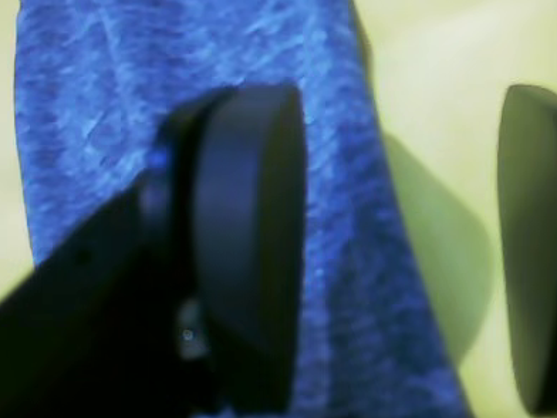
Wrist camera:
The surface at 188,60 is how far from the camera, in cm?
About 16.8 centimeters from the camera.
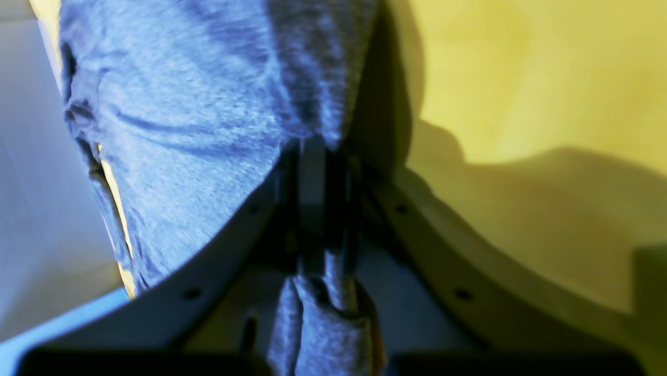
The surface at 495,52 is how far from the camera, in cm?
About 7.6 centimeters from the camera.
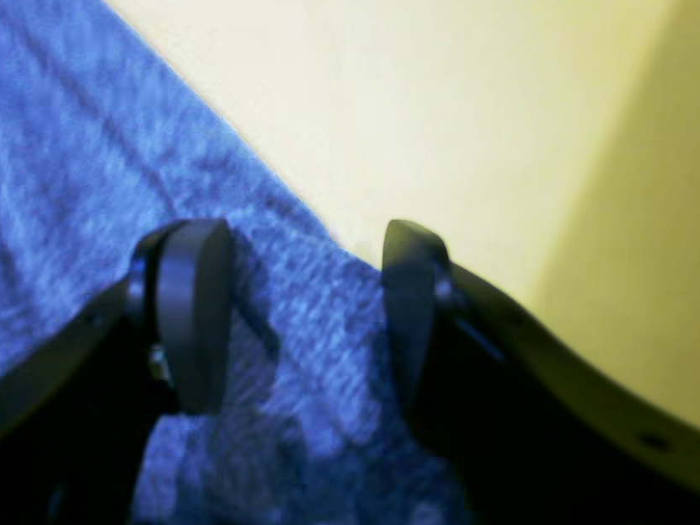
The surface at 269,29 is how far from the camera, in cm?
About 13.3 centimeters from the camera.
